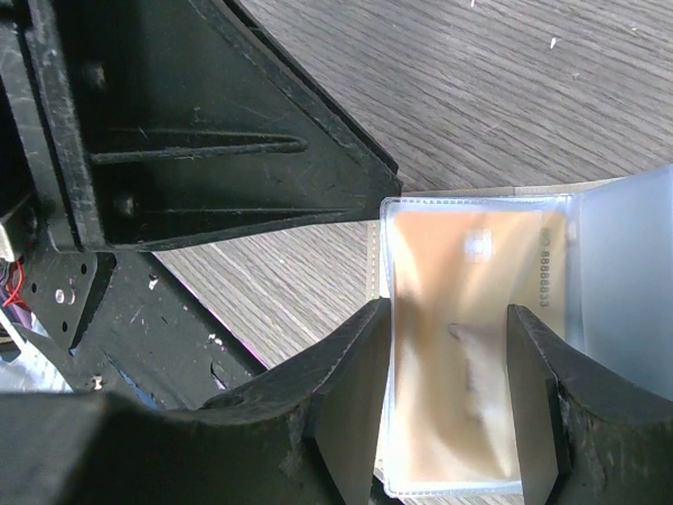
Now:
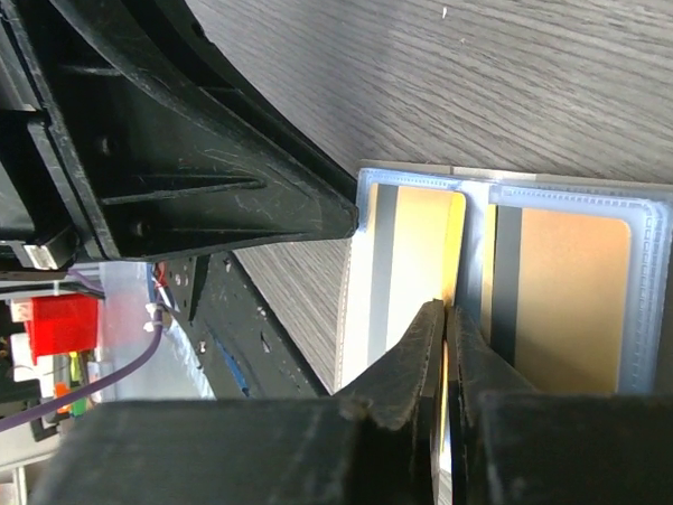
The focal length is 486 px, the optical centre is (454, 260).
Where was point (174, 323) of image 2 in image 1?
[28, 351]
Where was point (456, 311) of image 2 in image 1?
moved
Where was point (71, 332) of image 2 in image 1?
out of view
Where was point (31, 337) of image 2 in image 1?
out of view
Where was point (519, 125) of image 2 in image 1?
[645, 169]
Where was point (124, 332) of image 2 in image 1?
out of view
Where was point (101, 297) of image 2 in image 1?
out of view
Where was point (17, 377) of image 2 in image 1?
out of view
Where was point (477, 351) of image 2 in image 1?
on the gripper
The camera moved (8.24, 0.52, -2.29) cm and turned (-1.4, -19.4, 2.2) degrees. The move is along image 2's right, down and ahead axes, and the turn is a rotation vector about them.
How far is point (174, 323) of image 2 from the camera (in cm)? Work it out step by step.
In image 1: (28, 351)
Lens distortion: small
Without the rotation = (28, 351) rotated by (1.4, 19.4, -2.2) degrees = (263, 333)
Disparity in x = 263 - 174 = 89 px
Pixels from centre = 263 - 454 = -191 px
Depth = (focal length * move right - pixels from centre * move ahead) / disparity = (486 * 8.24 - (-191) * (-2.29)) / 89 = (4004.64 - 437.39) / 89 = 3567.25 / 89 = 40.1 cm
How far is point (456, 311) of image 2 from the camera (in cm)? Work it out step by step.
In image 1: it moved, so can't triangulate
Estimated depth: about 13.3 cm
